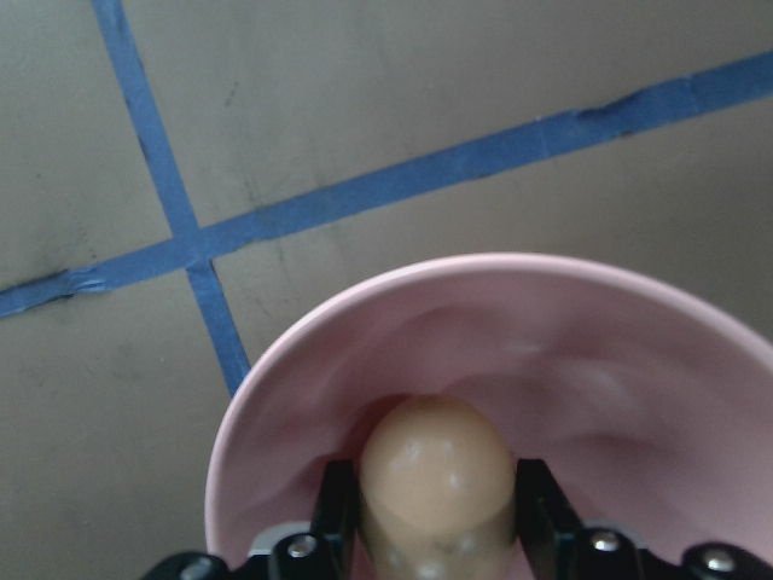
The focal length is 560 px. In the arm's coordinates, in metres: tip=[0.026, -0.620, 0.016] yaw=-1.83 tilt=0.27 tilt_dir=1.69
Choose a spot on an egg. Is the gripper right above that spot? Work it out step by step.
Egg: pixel (436, 465)
Going straight down, the gripper lands at: (433, 492)
Gap right in the picture: about 0.005 m
Gap up in the picture: about 0.021 m
Picture right, in the arm's axes = (cos(yaw), sin(yaw)) = (cos(-1.83), sin(-1.83)) = (-0.256, -0.967)
Picture up, in the arm's axes = (-sin(yaw), cos(yaw)) = (0.967, -0.256)
Move = gap right * picture right + gap up * picture up = 0.005 * (-0.256, -0.967) + 0.021 * (0.967, -0.256) = (0.019, -0.010) m
New position = tip + move = (0.026, -0.620) + (0.019, -0.010) = (0.045, -0.630) m
Distance to move = sqrt(0.019^2 + (-0.010)^2) = 0.021 m
Lined up (within 0.02 m)? 0.021 >= 0.02, so no
